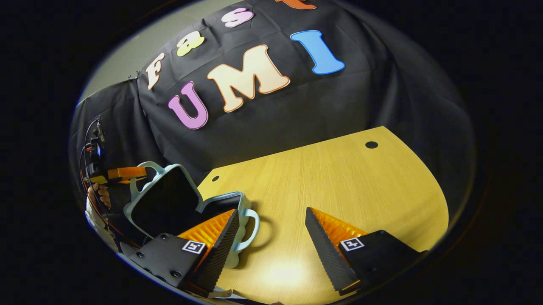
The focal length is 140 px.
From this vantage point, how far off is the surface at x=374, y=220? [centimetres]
22.2 centimetres.

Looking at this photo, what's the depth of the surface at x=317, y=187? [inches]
16.3 inches.

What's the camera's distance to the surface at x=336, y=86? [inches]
19.3 inches.

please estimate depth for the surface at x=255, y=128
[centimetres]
70.1 centimetres.

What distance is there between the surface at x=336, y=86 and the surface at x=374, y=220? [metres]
0.608 metres.

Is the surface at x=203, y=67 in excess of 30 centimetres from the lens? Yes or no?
Yes.

